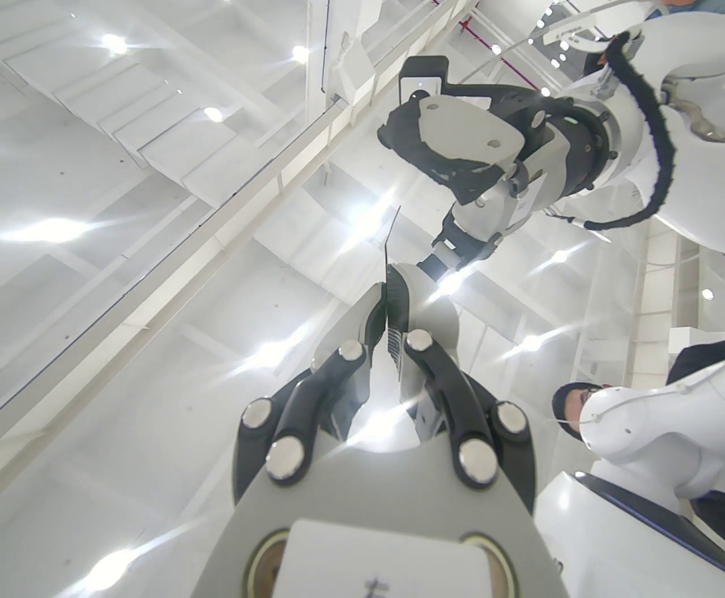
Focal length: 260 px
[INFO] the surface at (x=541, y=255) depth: 215.2 in
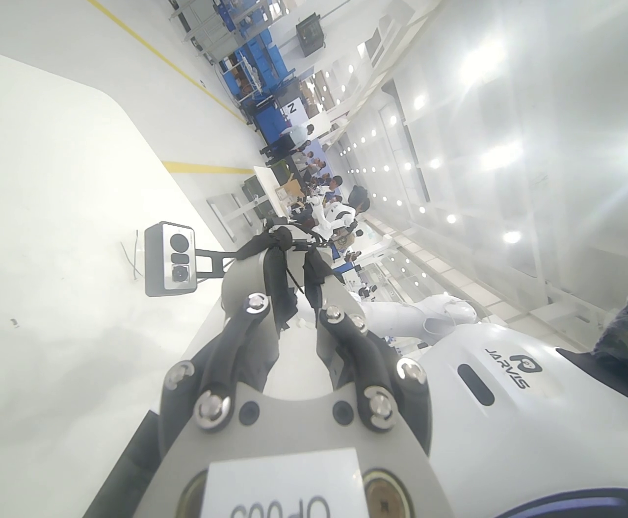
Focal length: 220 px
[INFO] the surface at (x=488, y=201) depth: 158.9 in
